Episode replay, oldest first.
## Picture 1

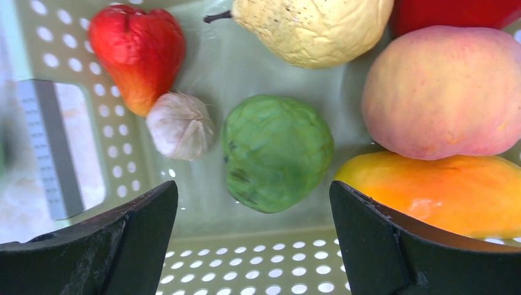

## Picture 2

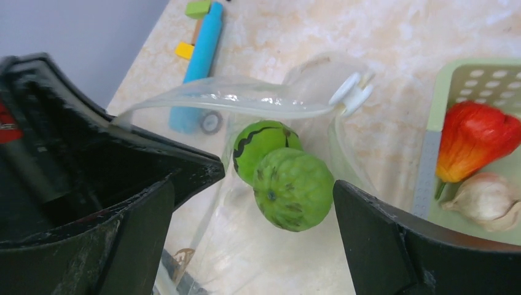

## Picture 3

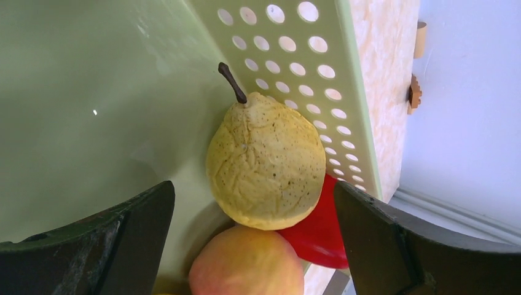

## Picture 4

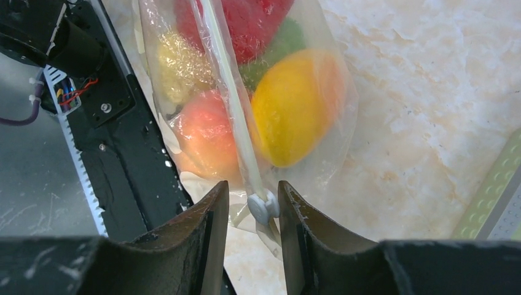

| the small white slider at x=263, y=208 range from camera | 127 millimetres |
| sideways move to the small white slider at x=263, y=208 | 5 millimetres to the right |
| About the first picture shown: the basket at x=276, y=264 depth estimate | 179 millimetres |
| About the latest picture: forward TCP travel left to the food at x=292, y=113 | 46 millimetres |
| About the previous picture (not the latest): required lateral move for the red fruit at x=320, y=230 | right |
